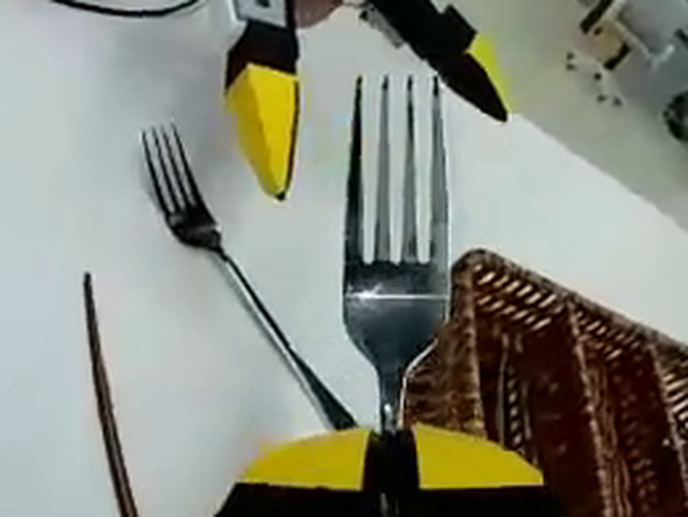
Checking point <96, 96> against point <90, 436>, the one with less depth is point <90, 436>.
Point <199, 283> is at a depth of 25.3 centimetres.
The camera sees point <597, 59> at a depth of 403.4 centimetres.
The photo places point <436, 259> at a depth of 14.2 centimetres.
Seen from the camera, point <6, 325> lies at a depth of 19.0 centimetres.
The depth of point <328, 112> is 38.7 centimetres.
